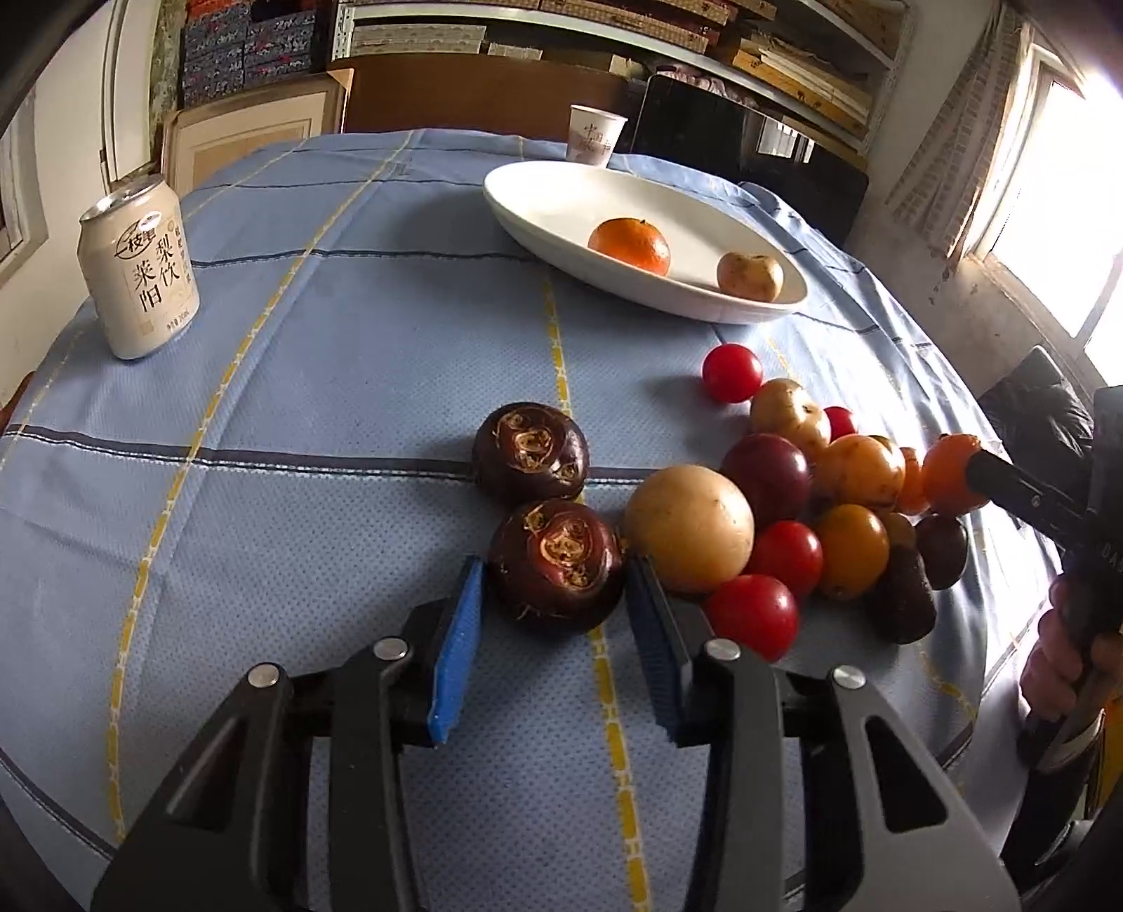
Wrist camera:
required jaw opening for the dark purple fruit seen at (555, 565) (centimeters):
3.8
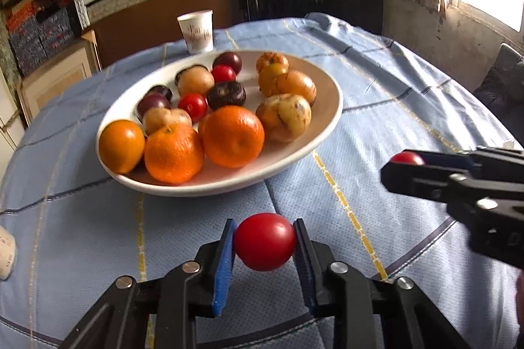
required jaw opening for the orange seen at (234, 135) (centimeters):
4.3
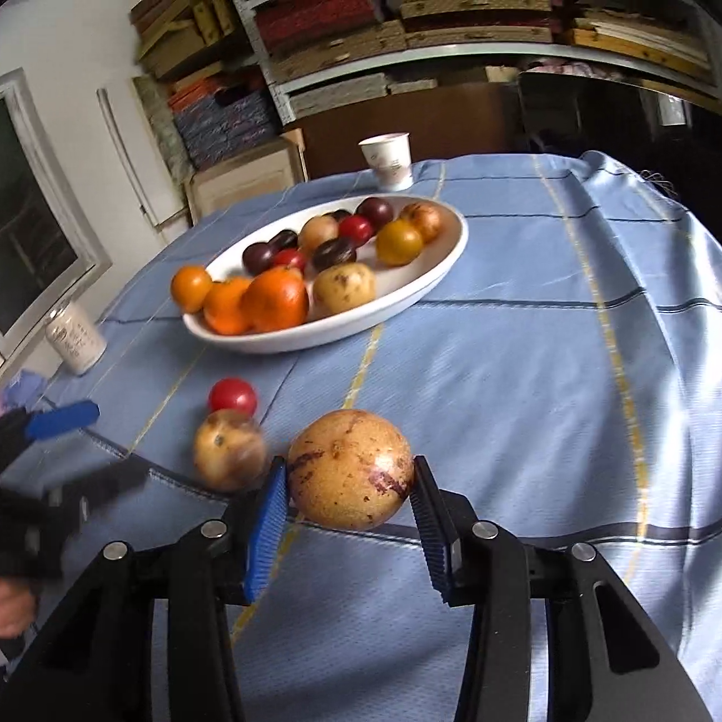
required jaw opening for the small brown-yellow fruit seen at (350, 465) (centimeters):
4.1
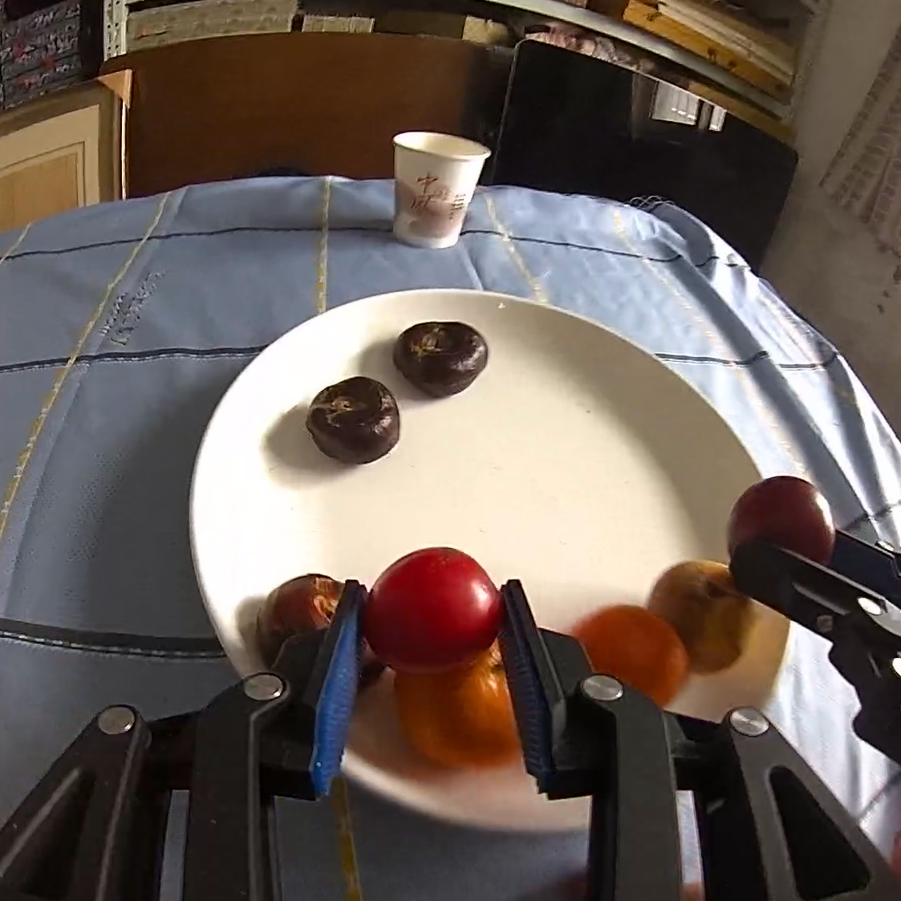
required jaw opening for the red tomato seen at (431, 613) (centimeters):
3.2
